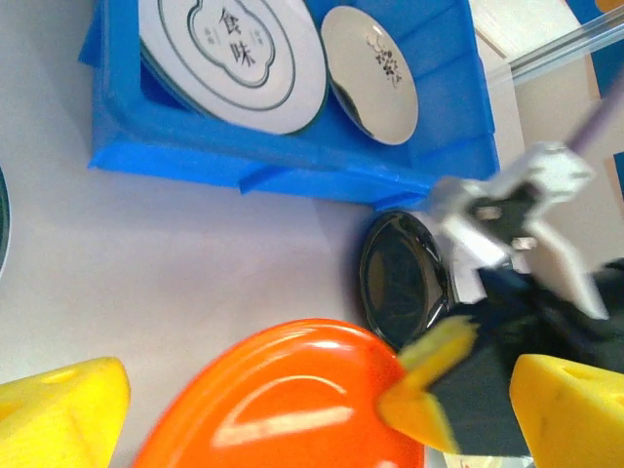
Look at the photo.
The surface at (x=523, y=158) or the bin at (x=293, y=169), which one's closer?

Should be the surface at (x=523, y=158).

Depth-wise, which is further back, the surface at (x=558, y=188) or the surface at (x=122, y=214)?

The surface at (x=122, y=214) is the farther one.

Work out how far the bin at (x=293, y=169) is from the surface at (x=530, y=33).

Somewhere around 0.749 m.

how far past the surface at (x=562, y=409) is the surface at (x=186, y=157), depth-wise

Roughly 0.133 m farther from the camera.

